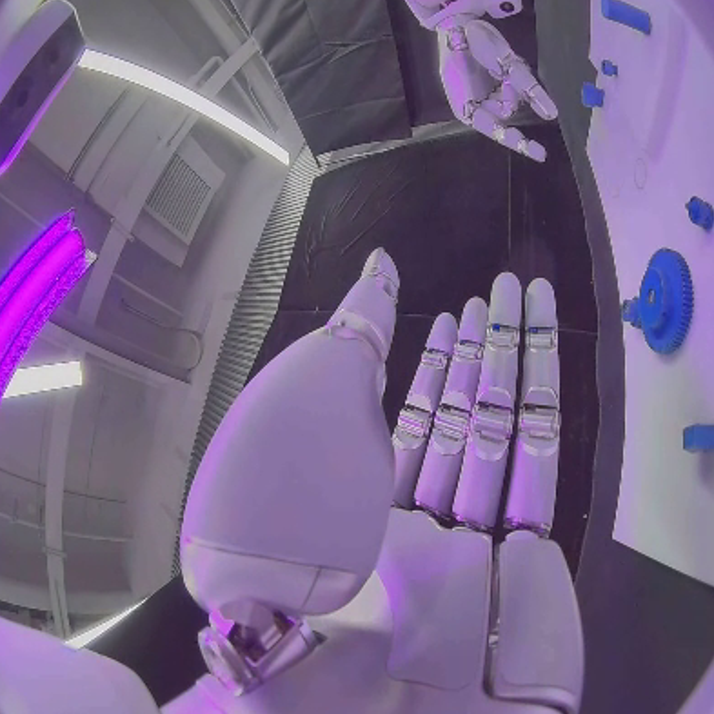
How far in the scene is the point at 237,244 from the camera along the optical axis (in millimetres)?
1756

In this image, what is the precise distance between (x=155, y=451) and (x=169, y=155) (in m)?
1.760

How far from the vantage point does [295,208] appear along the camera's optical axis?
1387 mm

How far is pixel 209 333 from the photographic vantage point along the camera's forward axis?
1.662 m

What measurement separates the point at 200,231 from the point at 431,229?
200.4 cm

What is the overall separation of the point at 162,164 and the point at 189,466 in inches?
69.39

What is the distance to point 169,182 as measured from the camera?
4.898 feet

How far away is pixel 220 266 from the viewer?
1.797 m

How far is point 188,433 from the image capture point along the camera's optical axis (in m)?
1.537

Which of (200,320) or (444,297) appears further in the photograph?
(200,320)

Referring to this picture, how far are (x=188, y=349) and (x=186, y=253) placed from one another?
671 mm

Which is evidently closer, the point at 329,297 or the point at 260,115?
the point at 329,297

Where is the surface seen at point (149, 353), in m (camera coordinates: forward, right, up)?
(1.548, -1.636, 0.031)

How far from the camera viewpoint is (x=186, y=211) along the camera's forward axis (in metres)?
1.689

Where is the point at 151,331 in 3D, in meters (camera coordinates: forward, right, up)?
(1.558, -1.627, 0.168)

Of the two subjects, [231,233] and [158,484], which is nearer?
[158,484]

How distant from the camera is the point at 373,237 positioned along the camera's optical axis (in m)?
0.980
